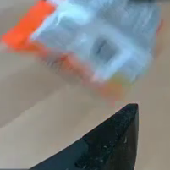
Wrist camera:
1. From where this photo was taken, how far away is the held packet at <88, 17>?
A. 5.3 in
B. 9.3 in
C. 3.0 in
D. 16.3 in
B. 9.3 in
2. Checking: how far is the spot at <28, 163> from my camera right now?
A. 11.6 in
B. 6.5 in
A. 11.6 in
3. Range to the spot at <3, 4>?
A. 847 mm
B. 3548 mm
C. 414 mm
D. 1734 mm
C. 414 mm
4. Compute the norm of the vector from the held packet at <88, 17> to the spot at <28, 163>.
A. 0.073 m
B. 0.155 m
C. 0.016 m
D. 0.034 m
B. 0.155 m
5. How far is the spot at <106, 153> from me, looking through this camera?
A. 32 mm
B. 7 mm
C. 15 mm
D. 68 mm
D. 68 mm
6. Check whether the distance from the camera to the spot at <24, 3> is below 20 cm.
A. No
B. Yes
A. No
